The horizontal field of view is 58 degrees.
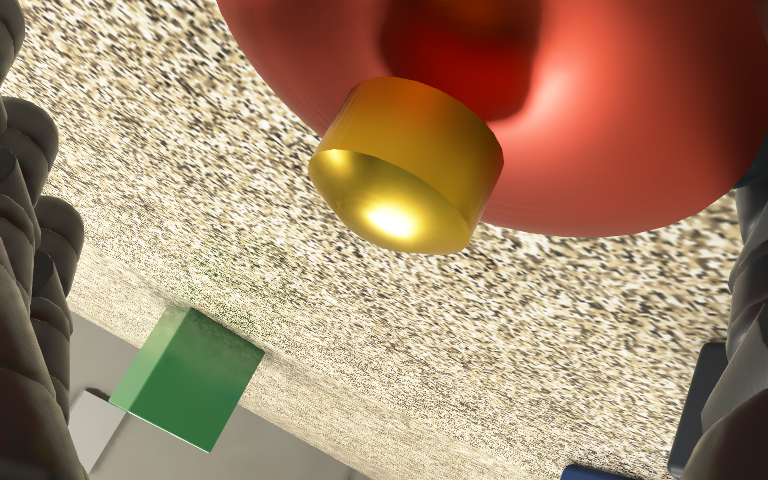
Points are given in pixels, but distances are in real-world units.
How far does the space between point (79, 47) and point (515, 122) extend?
0.714ft

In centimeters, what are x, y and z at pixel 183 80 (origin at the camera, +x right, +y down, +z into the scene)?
(-7.3, -5.8, 24.9)

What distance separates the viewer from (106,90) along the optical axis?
0.949 feet

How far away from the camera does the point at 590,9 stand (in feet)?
0.262

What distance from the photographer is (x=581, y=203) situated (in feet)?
0.381

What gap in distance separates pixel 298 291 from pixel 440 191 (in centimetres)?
35.2

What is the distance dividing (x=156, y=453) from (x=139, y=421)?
142 millimetres

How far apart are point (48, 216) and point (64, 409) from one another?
0.045 m

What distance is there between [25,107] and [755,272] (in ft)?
0.423

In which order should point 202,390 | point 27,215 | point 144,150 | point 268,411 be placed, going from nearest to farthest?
1. point 27,215
2. point 144,150
3. point 202,390
4. point 268,411

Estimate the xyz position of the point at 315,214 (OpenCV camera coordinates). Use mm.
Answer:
(-30, -11, 305)

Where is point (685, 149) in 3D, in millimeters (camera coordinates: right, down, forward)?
(41, -12, 94)

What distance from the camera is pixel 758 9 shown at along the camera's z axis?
3.00 inches

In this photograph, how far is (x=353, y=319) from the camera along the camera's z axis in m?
0.432

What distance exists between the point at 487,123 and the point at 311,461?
302.4 cm

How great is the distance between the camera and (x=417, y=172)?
0.290 feet

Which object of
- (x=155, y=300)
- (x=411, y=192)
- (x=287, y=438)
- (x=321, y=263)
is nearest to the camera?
(x=411, y=192)

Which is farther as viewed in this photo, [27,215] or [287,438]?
[287,438]

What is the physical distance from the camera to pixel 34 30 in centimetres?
26.9

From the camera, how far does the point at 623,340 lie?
274mm

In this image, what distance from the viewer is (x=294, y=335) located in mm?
559

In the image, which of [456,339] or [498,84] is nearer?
[498,84]

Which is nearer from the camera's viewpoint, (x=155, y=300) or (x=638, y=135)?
(x=638, y=135)
